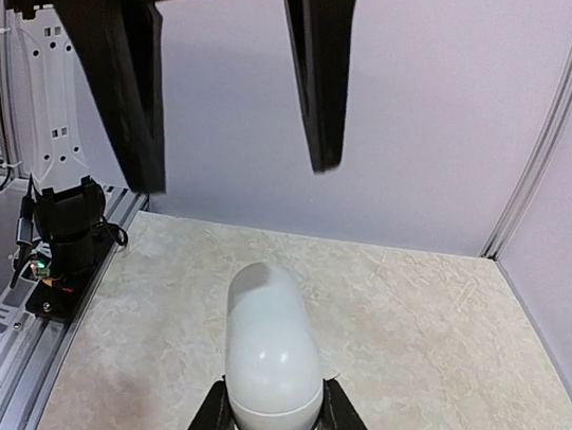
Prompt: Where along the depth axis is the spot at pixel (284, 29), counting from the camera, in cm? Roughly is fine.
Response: 48cm.

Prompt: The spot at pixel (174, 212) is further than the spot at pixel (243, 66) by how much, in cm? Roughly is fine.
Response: 14cm.

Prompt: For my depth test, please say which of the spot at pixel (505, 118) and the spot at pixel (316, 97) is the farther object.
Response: The spot at pixel (505, 118).

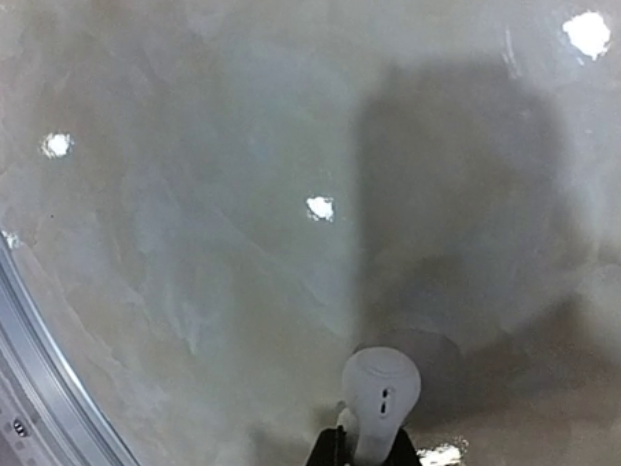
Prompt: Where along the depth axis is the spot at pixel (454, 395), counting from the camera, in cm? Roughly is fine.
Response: 9cm.

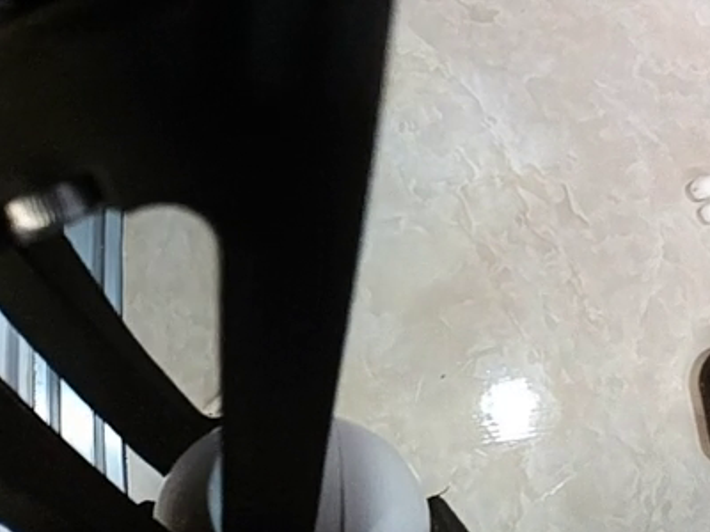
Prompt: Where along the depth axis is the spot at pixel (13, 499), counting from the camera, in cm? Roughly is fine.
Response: 5cm.

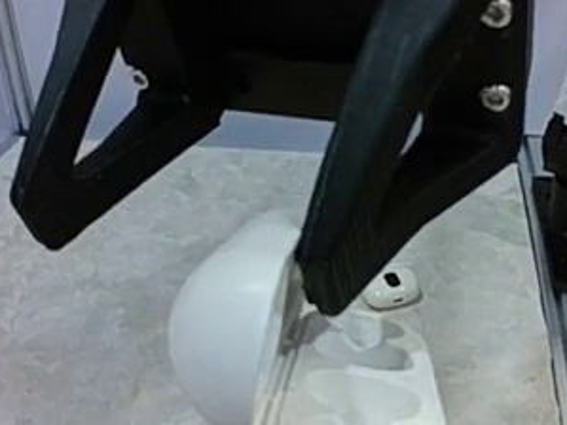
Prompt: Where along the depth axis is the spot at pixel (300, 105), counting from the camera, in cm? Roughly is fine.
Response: 17cm.

